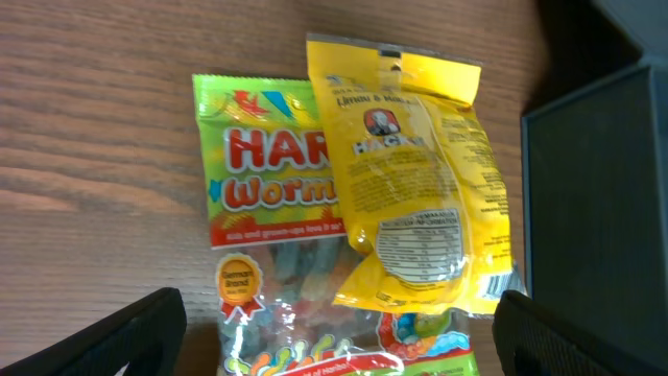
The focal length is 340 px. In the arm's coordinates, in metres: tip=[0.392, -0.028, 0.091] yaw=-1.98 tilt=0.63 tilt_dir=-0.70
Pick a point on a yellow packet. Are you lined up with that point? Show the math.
Yellow packet: pixel (421, 187)
Going straight down, the gripper lands at: (303, 277)
Error right in the picture ≈ 0.046 m
Error up in the picture ≈ 0.042 m
Picture right, in the arm's axes = (cos(yaw), sin(yaw)) = (cos(-1.98), sin(-1.98)) = (-0.398, -0.917)
Picture up, in the arm's axes = (-sin(yaw), cos(yaw)) = (0.917, -0.398)
Move = error right × picture right + error up × picture up = 0.046 × (-0.398, -0.917) + 0.042 × (0.917, -0.398) = (0.020, -0.059) m
Goal = tip + move = (0.392, -0.028) + (0.020, -0.059) = (0.412, -0.087) m
Distance to move = √(0.020² + (-0.059)²) = 0.062 m
Lined up (within 0.02 m)? 0.062 ≥ 0.02, so no
